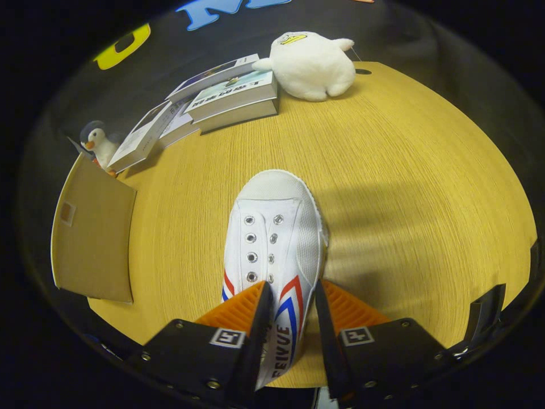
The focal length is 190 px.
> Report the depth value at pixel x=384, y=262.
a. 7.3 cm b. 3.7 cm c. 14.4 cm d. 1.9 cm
c
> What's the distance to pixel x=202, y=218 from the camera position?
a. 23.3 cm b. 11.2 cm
a
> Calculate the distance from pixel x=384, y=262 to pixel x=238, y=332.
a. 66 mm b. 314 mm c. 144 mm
c
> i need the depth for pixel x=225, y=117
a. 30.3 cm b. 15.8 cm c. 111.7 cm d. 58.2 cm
a
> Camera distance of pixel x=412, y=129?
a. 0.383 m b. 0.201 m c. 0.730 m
b
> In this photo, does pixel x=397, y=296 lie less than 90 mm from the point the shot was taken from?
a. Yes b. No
b
